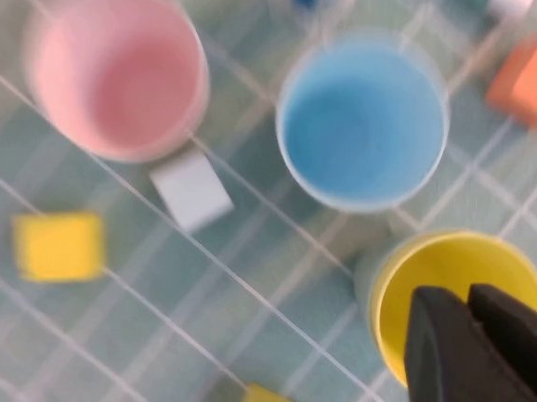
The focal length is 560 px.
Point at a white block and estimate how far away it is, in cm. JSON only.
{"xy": [195, 197], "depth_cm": 31.7}
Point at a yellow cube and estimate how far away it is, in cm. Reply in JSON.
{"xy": [58, 246], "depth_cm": 31.4}
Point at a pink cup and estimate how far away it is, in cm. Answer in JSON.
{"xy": [116, 68], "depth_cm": 34.4}
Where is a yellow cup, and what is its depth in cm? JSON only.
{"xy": [451, 260], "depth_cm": 30.8}
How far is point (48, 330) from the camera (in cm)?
35.4
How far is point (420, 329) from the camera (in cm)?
10.8
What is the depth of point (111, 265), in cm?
35.3
